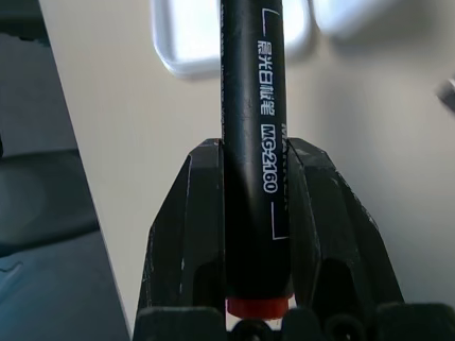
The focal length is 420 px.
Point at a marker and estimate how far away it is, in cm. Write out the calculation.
Pixel: (254, 78)
Edge pixels: (222, 99), (285, 97)
Size in the image = √((285 − 222)² + (99 − 97)²) = 63 px
True size ≈ 1.7 cm
Distance from the camera = focal length × true size ÷ size in the image = 420 × 1.7 ÷ 63 = 11.3 cm
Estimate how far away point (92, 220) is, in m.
0.428
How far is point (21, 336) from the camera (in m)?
1.058
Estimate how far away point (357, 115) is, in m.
0.225
